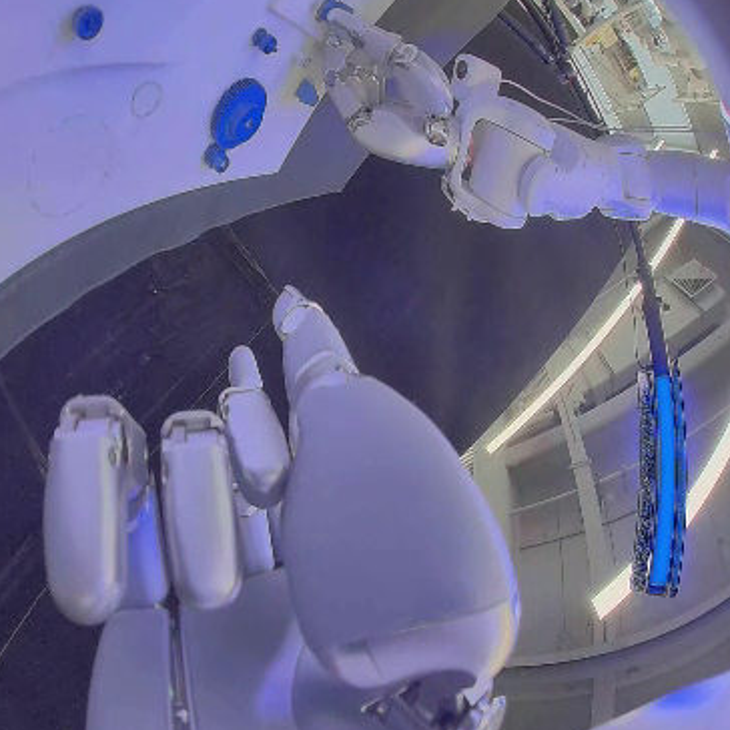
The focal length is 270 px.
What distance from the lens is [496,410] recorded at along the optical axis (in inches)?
50.50

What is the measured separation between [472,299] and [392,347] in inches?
14.64

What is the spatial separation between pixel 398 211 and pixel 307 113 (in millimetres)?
662

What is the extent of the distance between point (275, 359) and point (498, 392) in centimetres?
102.9

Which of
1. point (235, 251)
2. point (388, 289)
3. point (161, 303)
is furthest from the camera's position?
point (388, 289)

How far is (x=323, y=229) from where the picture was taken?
0.933m

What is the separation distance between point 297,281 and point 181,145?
0.829 metres

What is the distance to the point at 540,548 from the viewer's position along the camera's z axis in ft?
7.445

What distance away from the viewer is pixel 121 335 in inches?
20.57

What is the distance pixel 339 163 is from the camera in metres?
0.565

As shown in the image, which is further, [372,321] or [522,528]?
[522,528]

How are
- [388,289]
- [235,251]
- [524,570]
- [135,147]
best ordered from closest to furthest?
[135,147], [235,251], [388,289], [524,570]

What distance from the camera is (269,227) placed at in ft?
2.972

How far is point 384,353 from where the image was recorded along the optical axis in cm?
113.6

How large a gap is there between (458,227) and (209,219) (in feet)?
2.953

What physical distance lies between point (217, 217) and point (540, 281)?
122.4 cm

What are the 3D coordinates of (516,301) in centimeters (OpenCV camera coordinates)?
(65.9, -22.8, 108.9)

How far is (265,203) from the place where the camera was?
42.1 cm

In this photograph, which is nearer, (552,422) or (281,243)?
(281,243)

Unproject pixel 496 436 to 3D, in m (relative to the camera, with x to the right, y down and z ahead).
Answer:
(1.233, 0.496, 2.347)

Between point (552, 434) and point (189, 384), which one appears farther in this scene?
point (552, 434)

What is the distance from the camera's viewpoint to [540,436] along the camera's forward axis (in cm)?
260.2

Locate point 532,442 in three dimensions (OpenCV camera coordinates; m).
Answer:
(1.851, 0.615, 2.638)
